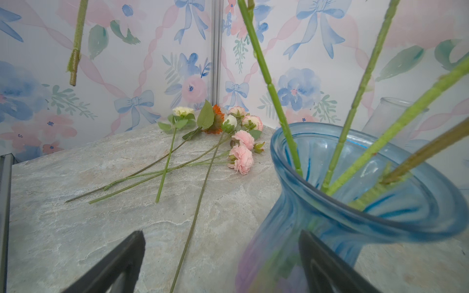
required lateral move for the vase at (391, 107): Right
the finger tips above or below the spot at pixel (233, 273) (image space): Above
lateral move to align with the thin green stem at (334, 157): 9.7 cm to the right
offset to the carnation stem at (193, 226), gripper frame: 5.0 cm to the left, then 17.0 cm down, then 14.5 cm forward
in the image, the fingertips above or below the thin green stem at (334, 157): Below
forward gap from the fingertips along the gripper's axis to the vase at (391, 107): 23.3 cm
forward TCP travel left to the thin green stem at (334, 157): 5.7 cm
